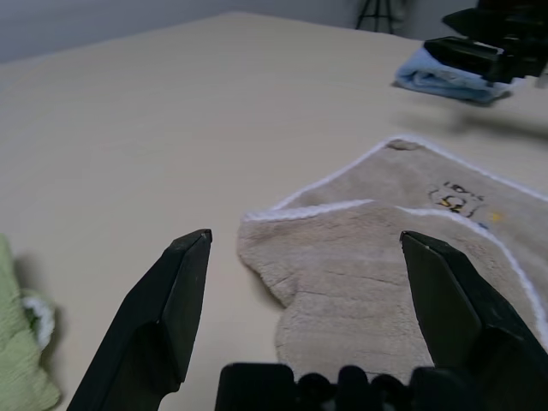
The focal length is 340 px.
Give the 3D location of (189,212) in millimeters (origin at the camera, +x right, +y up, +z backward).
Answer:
(-83, -2, -336)

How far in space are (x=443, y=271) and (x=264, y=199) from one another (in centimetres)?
25.7

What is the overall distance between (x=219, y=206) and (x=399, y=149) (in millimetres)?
225

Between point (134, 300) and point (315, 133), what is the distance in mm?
399

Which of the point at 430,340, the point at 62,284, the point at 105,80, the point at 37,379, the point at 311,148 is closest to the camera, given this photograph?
the point at 430,340

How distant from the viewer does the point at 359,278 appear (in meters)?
0.246

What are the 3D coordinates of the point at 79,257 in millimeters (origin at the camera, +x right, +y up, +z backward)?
(-173, -41, -299)

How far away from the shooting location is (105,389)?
61mm

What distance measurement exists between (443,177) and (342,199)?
11.8cm

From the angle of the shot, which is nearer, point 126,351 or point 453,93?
point 126,351

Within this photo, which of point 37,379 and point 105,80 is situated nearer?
point 37,379

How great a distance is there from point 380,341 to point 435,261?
0.473ft

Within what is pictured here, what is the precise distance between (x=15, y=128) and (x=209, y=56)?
1.369ft

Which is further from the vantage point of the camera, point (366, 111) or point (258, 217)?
point (366, 111)

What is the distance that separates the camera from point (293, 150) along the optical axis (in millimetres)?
417

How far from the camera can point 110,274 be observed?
0.918 feet

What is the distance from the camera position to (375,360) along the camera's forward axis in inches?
8.33

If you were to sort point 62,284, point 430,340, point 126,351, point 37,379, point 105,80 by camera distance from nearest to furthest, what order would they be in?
point 126,351, point 430,340, point 37,379, point 62,284, point 105,80

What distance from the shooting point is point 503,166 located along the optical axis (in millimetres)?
366

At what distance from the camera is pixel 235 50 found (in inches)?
31.59

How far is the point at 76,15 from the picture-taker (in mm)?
877

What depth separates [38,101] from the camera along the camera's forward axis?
0.623m

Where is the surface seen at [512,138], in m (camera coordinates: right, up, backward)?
(0.293, 0.090, -0.411)
